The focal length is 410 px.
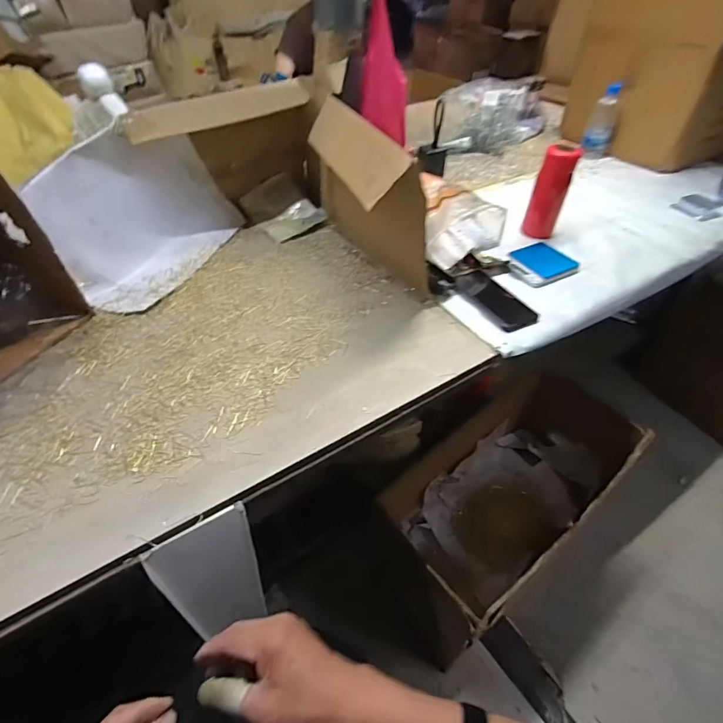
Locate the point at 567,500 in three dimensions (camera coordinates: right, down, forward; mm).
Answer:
(529, 357, 1043)

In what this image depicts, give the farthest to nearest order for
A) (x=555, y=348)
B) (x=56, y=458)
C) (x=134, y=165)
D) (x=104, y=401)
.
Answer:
(x=555, y=348), (x=134, y=165), (x=104, y=401), (x=56, y=458)

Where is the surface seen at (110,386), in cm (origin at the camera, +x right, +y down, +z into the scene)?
(-38.0, 3.8, 61.3)

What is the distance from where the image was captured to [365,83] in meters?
0.83

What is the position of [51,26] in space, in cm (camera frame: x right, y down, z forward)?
(-127.0, -137.1, 166.3)

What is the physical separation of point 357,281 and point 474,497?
2.232ft

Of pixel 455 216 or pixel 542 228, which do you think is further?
pixel 542 228

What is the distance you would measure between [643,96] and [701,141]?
0.668ft

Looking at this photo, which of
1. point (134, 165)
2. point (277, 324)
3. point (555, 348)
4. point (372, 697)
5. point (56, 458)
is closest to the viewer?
point (372, 697)

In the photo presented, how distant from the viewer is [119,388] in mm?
610

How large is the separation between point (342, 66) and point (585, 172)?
2.626 ft

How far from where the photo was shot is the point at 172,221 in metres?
0.87

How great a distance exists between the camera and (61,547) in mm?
446

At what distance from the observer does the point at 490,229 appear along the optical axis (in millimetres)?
832

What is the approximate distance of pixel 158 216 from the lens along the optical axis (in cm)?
85.1

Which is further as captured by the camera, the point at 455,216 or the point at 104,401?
the point at 455,216

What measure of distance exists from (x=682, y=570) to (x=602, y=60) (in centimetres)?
149.7

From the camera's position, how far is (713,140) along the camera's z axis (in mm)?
1119

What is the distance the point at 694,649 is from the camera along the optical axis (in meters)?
0.98

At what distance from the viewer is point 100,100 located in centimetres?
92.9

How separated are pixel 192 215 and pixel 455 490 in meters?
0.94

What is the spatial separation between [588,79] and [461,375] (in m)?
1.23

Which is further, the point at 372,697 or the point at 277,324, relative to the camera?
the point at 277,324
